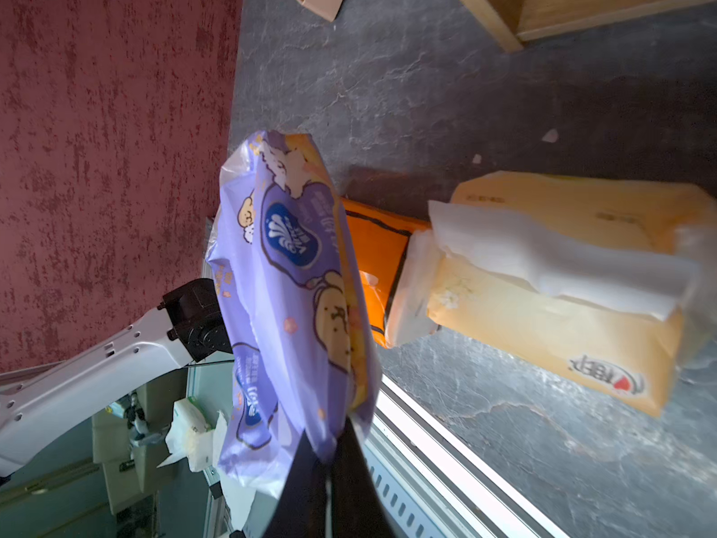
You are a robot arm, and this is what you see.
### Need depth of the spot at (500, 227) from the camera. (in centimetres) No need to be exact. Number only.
18

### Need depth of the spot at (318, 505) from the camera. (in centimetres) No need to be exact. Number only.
6

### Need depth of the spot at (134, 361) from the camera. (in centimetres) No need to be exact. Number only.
30

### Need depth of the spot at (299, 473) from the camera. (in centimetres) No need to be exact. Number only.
7

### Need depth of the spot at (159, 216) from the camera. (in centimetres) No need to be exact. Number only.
57

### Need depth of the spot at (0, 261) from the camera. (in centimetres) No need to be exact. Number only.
42

